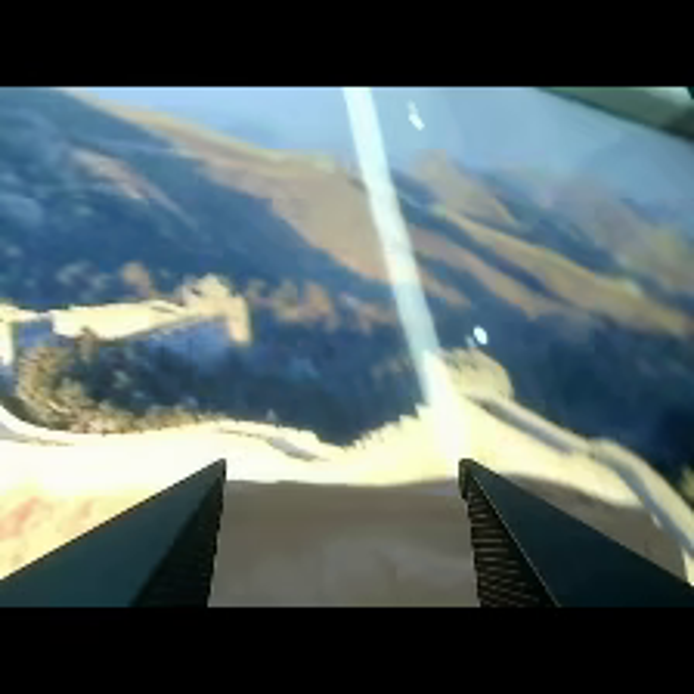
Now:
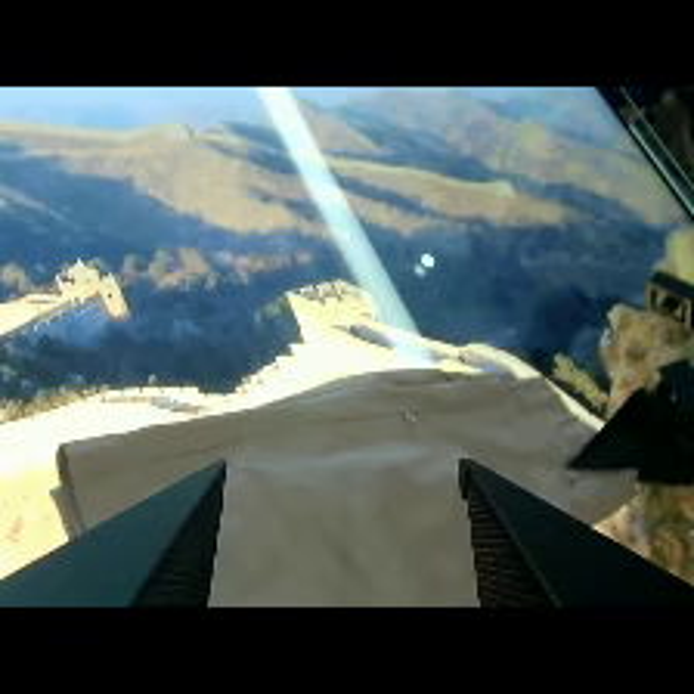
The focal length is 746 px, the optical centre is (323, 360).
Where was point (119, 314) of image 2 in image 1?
[241, 340]
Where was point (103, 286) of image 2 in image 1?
[230, 307]
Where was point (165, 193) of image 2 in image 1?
[301, 223]
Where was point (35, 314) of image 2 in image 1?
[155, 322]
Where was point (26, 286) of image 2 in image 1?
[148, 290]
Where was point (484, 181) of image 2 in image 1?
[613, 278]
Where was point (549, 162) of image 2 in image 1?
[678, 272]
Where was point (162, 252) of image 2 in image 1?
[289, 283]
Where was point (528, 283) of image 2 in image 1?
[646, 393]
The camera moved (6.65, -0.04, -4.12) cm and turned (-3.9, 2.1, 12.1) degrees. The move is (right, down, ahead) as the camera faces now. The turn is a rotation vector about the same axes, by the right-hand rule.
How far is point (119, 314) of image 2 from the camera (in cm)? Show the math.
Match in image 1: (241, 340)
Lens distortion: small
Without the rotation = (241, 340) rotated by (3.9, -2.1, -12.1) degrees = (205, 310)
Shift in x = 205 - 119 = 86 px
Pixels from centre = 205 - 323 = -118 px
Depth = (focal length * move right - pixels from centre * move ahead) / shift = (746 * 6.65 - (-118) * (-4.12)) / 86 = (4960.9 - 486.16) / 86 = 4474.74 / 86 = 52.0 cm
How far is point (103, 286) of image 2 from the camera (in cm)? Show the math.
Match in image 1: (230, 307)
Lens distortion: small
Without the rotation = (230, 307) rotated by (3.9, -2.1, -12.1) degrees = (187, 279)
Shift in x = 187 - 103 = 84 px
Pixels from centre = 187 - 323 = -136 px
Depth = (focal length * move right - pixels from centre * move ahead) / shift = (746 * 6.65 - (-136) * (-4.12)) / 84 = (4960.9 - 560.32) / 84 = 4400.58 / 84 = 52.4 cm
